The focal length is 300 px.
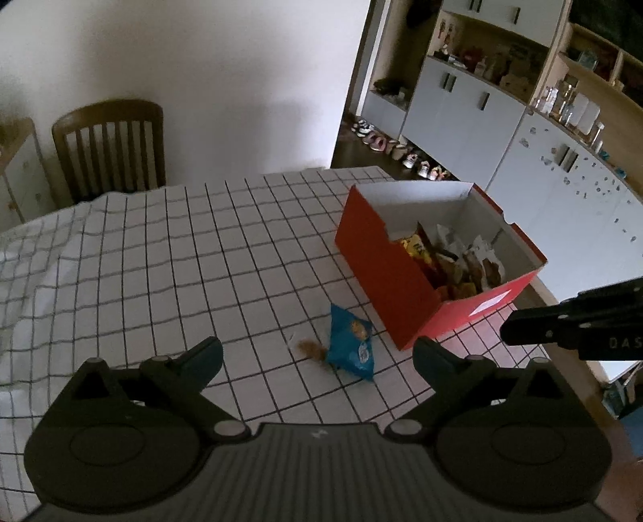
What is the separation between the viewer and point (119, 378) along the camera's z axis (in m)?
0.075

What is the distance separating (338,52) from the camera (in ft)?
3.225

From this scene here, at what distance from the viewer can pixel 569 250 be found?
54.08 inches

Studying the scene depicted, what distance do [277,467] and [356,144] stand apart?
2.767 metres

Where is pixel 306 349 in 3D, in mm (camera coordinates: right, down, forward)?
(-13, 93, 338)

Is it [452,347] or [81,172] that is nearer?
[452,347]

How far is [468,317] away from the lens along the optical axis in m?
0.374

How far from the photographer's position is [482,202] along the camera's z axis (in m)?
0.487

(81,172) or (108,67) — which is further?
(81,172)

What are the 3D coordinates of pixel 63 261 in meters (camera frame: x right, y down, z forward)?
(-0.387, -0.011, 0.337)

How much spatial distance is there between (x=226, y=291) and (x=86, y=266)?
0.749ft

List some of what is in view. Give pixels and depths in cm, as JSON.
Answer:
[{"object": "open red box", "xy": [386, 277], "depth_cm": 36.2}, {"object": "small blue snack bag", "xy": [351, 343], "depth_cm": 31.8}]

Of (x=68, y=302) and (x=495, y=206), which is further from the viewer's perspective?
(x=495, y=206)

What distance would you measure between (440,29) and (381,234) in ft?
8.172

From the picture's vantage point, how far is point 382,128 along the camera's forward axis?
2641mm

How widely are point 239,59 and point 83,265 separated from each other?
90.0 centimetres

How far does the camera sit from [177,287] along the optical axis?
36.5 cm

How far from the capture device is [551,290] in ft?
5.045
